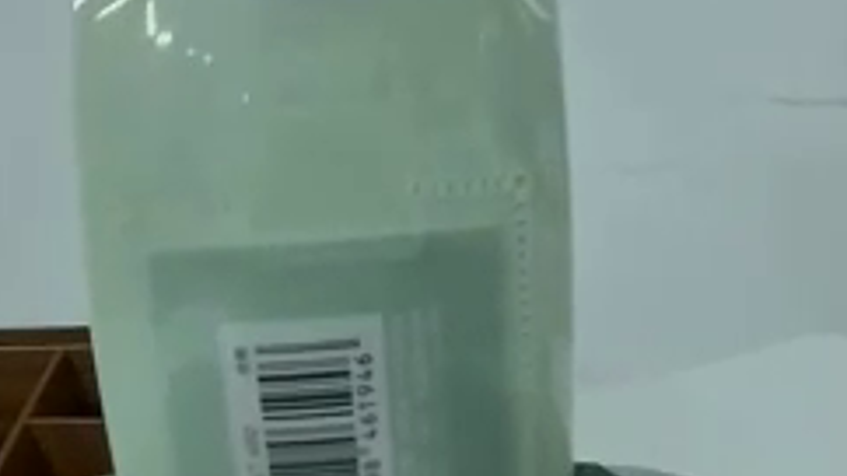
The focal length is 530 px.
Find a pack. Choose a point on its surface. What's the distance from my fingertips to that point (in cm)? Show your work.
Where the fingertips would meet: pixel (418, 459), depth ≈ 11.0 cm
Pack: pixel (334, 201), depth ≈ 6.2 cm
Forward = object depth - fingertip depth = 6.2 - 11.0 = -4.8 cm
Right of the fingertips ≈ -1.4 cm
Down from the fingertips ≈ -5.5 cm
Straight-line distance = √(forward² + right² + down²) = √((-4.8)² + (-1.4)² + (-5.5)²) = 7.4 cm
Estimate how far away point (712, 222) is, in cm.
70.8
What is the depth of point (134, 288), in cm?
6.1
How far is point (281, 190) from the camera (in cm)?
6.2
